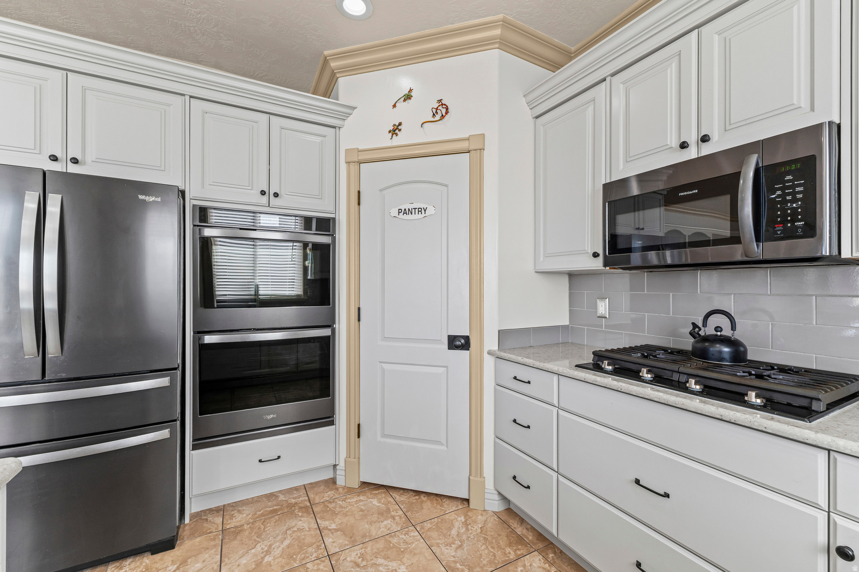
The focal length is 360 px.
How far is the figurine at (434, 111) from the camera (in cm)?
212.4
